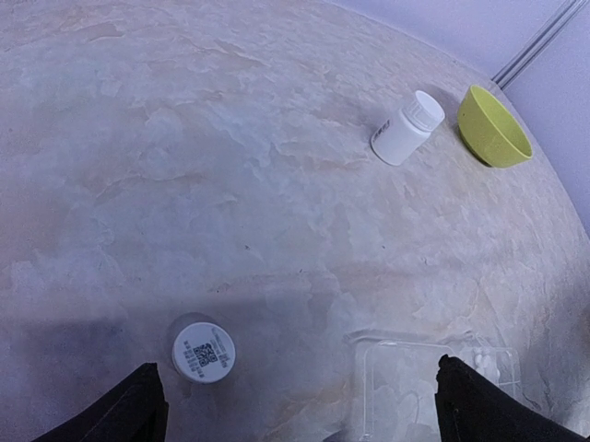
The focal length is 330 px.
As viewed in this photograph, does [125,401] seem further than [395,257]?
No

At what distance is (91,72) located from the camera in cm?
17.6

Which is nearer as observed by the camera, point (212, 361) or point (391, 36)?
point (212, 361)

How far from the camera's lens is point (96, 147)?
154 mm

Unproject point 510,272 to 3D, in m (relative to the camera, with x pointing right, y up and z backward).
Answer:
(0.201, -0.048, -0.259)

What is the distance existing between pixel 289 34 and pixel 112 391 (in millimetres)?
335

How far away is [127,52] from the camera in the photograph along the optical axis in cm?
19.8

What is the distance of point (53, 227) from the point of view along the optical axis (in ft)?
0.41

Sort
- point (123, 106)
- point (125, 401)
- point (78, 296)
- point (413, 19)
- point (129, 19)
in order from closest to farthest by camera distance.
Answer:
1. point (125, 401)
2. point (78, 296)
3. point (123, 106)
4. point (129, 19)
5. point (413, 19)

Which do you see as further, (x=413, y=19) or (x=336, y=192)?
(x=413, y=19)

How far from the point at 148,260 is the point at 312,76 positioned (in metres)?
0.21

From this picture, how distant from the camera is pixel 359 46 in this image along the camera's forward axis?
356 mm

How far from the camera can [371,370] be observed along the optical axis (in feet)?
0.52

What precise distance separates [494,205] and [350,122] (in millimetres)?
184

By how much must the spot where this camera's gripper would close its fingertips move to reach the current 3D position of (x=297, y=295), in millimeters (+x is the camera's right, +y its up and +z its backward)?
(-1, 13, -69)

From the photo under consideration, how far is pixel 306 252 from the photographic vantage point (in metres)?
0.18

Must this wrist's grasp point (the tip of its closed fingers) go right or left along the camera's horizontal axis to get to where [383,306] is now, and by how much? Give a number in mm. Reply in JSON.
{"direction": "right", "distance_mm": 50}

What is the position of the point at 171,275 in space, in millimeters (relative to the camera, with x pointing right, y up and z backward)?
(-57, -25, -141)

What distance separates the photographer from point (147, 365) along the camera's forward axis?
0.287 feet

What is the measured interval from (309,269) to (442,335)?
10.2cm

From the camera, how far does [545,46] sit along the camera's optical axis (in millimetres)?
550

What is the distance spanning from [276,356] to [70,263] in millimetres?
104

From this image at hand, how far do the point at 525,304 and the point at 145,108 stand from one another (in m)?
0.35

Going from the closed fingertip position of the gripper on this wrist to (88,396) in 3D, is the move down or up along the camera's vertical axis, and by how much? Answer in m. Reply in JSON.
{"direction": "down", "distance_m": 0.020}

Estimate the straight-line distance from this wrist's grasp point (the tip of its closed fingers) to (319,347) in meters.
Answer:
0.06

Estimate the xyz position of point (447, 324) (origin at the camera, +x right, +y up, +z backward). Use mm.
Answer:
(101, -69, -194)

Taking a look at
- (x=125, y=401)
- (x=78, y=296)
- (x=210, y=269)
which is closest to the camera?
(x=125, y=401)
